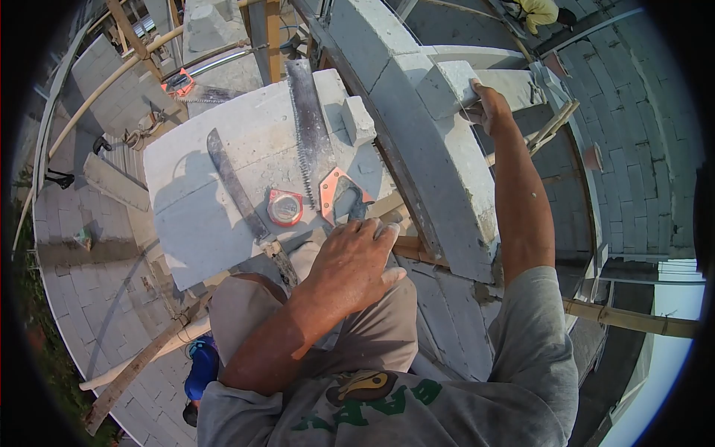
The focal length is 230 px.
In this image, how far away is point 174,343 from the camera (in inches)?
22.39

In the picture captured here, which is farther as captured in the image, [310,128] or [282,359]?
[310,128]

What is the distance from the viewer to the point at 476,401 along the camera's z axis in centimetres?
15.1

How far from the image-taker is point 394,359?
1.403 ft

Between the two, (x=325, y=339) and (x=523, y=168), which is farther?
(x=325, y=339)

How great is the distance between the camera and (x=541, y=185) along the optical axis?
24.6 cm

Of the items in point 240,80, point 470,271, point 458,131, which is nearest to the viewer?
point 458,131

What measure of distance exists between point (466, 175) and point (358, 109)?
0.271 metres

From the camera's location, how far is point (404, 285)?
0.554 meters

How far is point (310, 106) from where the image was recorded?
501mm

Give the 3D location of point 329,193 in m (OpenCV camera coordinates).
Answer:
(-0.068, -0.064, 0.494)

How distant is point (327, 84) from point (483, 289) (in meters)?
0.678

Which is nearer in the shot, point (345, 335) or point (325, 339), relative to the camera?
point (345, 335)

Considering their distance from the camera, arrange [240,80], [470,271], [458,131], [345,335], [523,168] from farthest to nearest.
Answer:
[240,80] → [470,271] → [345,335] → [458,131] → [523,168]

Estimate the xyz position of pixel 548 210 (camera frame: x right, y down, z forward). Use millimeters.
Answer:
(253, -16, 232)

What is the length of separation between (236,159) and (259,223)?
16.0 cm

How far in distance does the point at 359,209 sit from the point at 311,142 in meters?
0.191

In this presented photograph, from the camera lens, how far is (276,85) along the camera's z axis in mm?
479

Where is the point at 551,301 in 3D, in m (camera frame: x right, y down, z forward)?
(0.210, 0.087, 0.175)

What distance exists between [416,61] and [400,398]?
2.033 feet

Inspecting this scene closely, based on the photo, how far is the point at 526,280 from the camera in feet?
0.671

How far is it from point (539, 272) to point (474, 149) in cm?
34.1

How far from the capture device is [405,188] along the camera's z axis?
0.623m
